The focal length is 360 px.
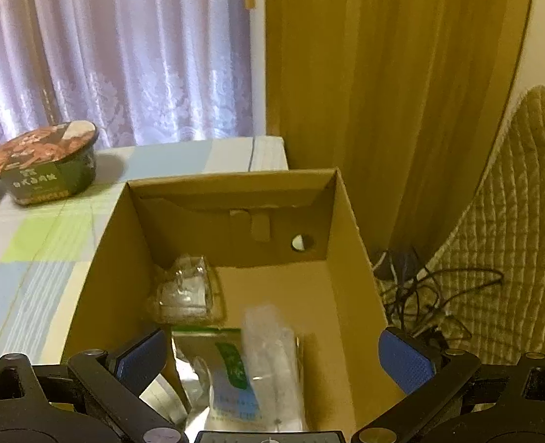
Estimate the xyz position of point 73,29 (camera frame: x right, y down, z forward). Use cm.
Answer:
(-78.0, -77.4, 116.1)

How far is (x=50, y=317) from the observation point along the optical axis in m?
0.369

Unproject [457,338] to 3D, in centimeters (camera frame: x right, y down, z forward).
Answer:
(39.0, 24.0, 67.4)

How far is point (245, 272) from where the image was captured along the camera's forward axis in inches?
16.54

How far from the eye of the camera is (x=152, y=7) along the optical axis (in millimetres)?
1171

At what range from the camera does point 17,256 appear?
43.9 centimetres

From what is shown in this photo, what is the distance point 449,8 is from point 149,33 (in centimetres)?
113.4

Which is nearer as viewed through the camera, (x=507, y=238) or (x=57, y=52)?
(x=507, y=238)

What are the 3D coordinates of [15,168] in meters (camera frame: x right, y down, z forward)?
(-0.389, -0.087, 0.456)

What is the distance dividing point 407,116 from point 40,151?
25.40 inches

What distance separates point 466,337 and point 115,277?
0.677m

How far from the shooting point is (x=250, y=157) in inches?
23.85

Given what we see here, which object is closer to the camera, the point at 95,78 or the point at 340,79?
the point at 340,79

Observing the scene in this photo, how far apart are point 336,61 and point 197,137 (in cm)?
108.8

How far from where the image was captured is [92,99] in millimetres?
1366

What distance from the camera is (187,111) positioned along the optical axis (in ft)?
4.874

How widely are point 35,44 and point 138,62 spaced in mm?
455

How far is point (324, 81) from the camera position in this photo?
59.9 centimetres

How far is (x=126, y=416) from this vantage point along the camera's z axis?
2.35 inches

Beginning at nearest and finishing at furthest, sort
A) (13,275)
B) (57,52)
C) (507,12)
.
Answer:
(13,275), (507,12), (57,52)

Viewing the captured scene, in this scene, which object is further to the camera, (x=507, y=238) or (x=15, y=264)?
(x=507, y=238)

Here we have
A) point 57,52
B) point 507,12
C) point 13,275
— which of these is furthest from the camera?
point 57,52

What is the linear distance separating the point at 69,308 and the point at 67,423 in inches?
15.40
